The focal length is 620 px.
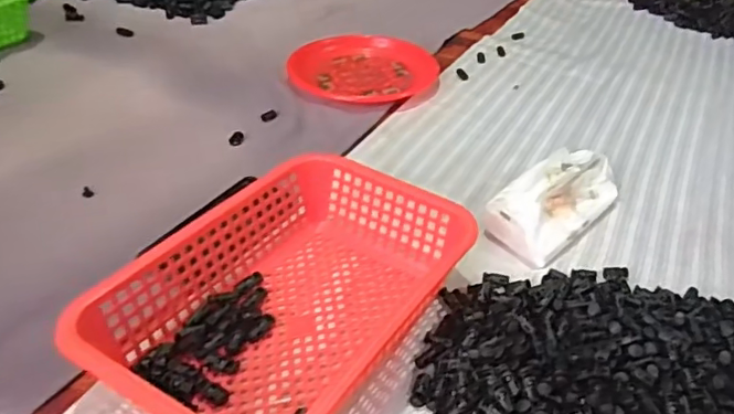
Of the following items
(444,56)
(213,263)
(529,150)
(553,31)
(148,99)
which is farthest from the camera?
(553,31)

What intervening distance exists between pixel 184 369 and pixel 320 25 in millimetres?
724

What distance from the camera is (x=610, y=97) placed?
917mm

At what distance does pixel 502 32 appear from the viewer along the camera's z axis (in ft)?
3.684

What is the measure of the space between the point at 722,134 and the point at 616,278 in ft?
1.327

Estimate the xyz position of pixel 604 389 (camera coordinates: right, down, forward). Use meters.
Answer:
(0.187, 0.143, 0.479)

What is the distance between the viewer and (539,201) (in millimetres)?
640

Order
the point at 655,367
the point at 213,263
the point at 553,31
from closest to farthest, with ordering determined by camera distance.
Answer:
the point at 655,367, the point at 213,263, the point at 553,31

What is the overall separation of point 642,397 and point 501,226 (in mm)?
238

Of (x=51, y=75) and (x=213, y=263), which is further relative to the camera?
(x=51, y=75)

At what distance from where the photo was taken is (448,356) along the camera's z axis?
0.544m

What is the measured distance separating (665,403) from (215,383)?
14.03 inches

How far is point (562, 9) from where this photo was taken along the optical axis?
4.022ft

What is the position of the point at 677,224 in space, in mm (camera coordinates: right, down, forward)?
(368, 22, 694)

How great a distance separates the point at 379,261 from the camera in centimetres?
66.4

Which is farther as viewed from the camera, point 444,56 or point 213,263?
point 444,56

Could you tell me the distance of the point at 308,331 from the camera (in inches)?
23.20

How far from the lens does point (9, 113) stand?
860mm

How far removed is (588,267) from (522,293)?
0.100 m

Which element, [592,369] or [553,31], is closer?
[592,369]

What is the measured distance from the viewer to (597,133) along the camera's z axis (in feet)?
2.763

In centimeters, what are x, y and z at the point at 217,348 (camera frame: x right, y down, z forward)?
(-12.0, 11.7, 56.9)

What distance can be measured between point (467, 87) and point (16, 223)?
58.1cm
